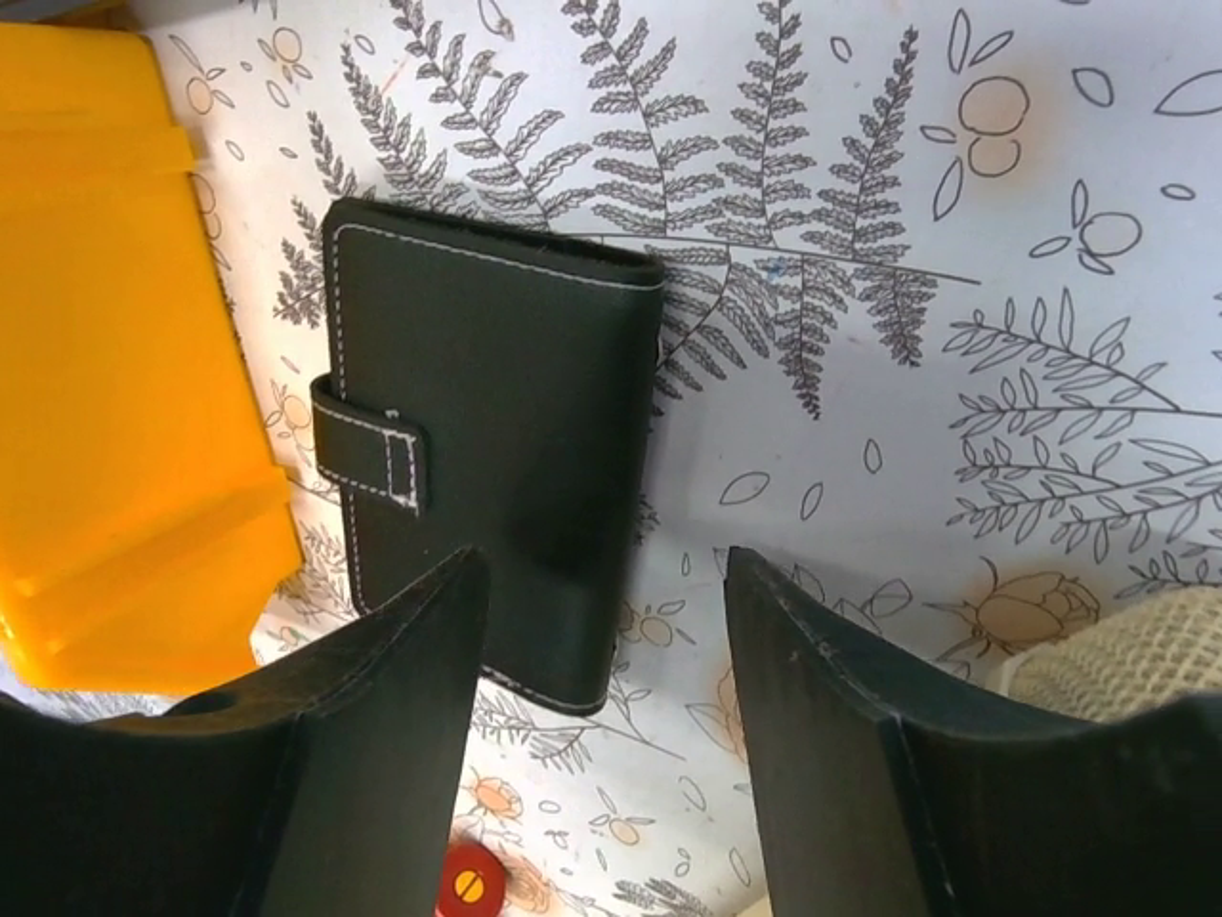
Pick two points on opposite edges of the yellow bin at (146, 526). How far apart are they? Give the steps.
True size ≈ 15.6 cm
Opposite edges: (149, 48), (149, 690)
Apparent size = 690 − 48 = 642 px
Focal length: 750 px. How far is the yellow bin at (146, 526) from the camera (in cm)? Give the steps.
Distance = focal length × true size / apparent size = 750 × 15.6 / 642 = 18.2 cm
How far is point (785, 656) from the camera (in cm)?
10.0
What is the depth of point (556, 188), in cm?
14.2
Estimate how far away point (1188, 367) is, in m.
0.106
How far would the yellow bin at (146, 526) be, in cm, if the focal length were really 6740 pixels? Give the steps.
Distance = focal length × true size / apparent size = 6740 × 15.6 / 642 = 163.8 cm
